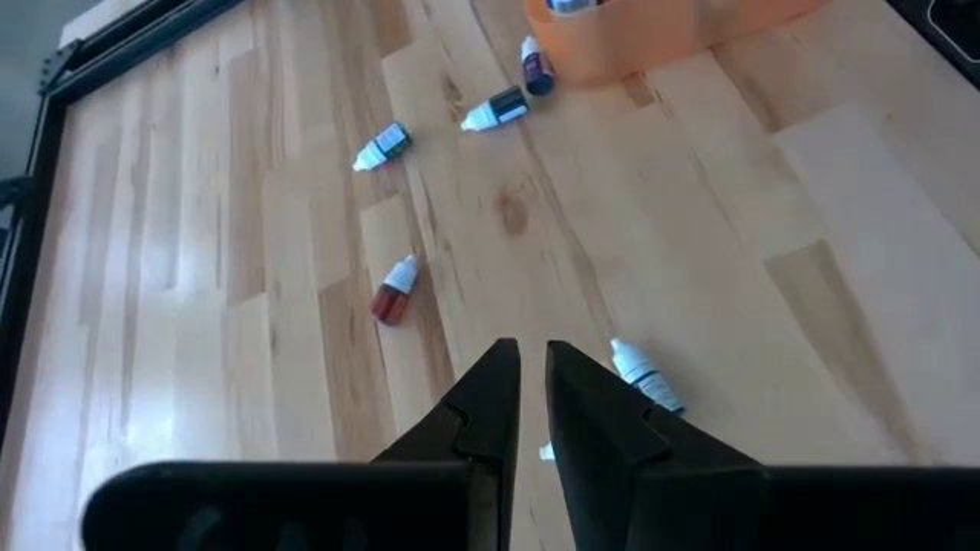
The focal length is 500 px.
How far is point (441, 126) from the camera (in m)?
0.37
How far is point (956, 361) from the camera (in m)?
0.21
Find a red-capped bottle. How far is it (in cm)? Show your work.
Location: (389, 303)
Edge pixels: (380, 322), (413, 256)
Size in the image = sqrt((413 - 380)^2 + (322 - 256)^2) = 74 px
Actual size: about 4.7 cm
Depth = focal length * actual size / size in the image = 500 * 4.7 / 74 = 31.8 cm
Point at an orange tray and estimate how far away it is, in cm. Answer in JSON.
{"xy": [628, 35], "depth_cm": 29.6}
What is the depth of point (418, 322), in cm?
31.5
